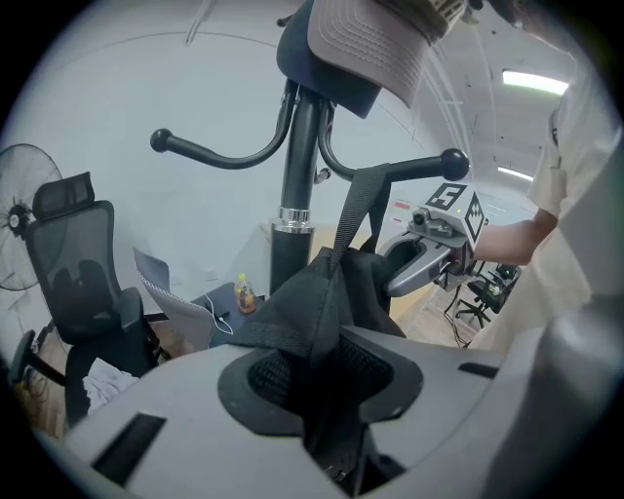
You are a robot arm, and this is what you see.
Camera-to-point at (273, 197) range? (Unit: meters)
1.023 meters
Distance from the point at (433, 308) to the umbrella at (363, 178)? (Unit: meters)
Not in view
Where in the image do you see a coat rack, and how far from the camera (in meters)?
(295, 146), 0.121 meters
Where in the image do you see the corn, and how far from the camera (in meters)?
Not in this picture
